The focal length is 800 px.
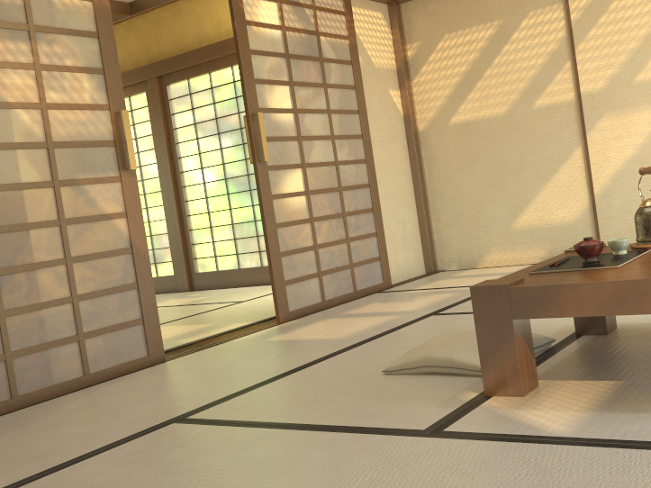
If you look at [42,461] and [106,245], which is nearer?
[42,461]

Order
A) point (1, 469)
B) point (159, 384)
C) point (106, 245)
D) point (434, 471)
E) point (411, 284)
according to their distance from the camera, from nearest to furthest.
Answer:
point (434, 471) < point (1, 469) < point (159, 384) < point (106, 245) < point (411, 284)

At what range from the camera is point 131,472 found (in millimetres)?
2281

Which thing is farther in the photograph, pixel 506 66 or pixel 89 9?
pixel 506 66

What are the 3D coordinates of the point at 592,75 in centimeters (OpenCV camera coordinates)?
(192, -121, 567)

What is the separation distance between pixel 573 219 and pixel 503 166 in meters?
0.68

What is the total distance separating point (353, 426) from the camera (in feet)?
7.86

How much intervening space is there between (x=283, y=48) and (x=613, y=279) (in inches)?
135

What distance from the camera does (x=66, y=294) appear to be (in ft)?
12.2

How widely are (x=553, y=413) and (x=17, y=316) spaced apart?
2.37 m

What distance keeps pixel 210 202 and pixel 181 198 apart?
0.38 metres

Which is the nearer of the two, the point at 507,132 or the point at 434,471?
the point at 434,471

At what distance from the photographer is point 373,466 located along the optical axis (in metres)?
2.01

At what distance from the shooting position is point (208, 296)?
7.35 m

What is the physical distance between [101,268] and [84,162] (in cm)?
52

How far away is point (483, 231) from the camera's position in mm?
6355

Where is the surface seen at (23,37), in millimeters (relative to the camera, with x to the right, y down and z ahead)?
(-1371, -941, 3668)

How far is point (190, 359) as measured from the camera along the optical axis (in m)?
4.04

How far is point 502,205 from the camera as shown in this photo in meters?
6.23

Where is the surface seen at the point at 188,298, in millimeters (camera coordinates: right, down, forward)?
(-1269, 505, 7466)

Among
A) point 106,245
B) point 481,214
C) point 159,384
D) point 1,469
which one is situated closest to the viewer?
point 1,469

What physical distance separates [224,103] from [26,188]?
171 inches

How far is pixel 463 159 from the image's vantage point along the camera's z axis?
638 centimetres
